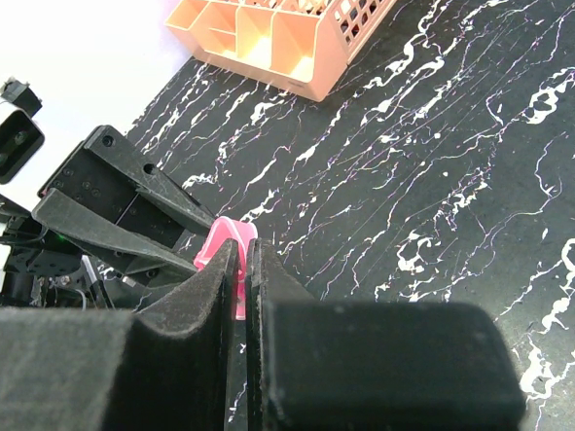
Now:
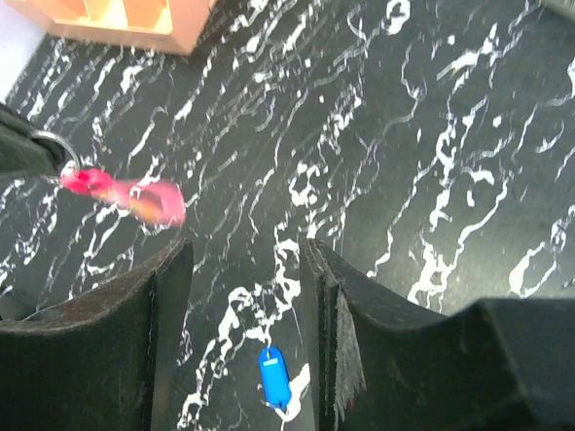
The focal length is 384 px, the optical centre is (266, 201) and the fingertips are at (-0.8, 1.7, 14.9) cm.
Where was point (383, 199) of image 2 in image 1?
[494, 288]
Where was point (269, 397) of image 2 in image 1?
out of view
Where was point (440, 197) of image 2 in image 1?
[558, 303]
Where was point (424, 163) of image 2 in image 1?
[546, 263]
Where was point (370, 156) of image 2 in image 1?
[487, 241]
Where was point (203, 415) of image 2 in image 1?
out of view
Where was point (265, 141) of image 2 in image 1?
[380, 201]
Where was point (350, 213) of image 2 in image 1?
[456, 292]
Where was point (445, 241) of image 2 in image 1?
[556, 349]
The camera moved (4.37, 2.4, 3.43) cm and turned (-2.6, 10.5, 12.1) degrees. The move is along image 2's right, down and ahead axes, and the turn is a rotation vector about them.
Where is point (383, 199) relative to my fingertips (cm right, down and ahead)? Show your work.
Match in image 1: (494, 288)
Lens distortion: small, but the parallax is too slight for a reliable depth
Depth ≈ 32.6 cm
Right of the camera = (x - centre x) * depth / focal length = (383 - 266) * 32.6 / 384 = 9.9 cm
Down from the camera = (y - centre y) * depth / focal length = (199 - 201) * 32.6 / 384 = -0.2 cm
Offset = (right, down, depth) - fingertips = (9.9, -0.2, 32.6) - (-0.8, 1.7, 14.9) = (10.7, -1.9, 17.7) cm
If I closed now, would that point be between the fingertips? no
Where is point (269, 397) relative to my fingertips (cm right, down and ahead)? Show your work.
Match in image 1: out of view, so can't triangulate
Depth ≈ 31.3 cm
Right of the camera = (x - centre x) * depth / focal length = (269 - 266) * 31.3 / 384 = 0.2 cm
Down from the camera = (y - centre y) * depth / focal length = (397 - 201) * 31.3 / 384 = 16.0 cm
Offset = (right, down, depth) - fingertips = (0.2, 16.0, 31.3) - (-0.8, 1.7, 14.9) = (1.0, 14.3, 16.4) cm
If I closed now, would that point be between the fingertips? no
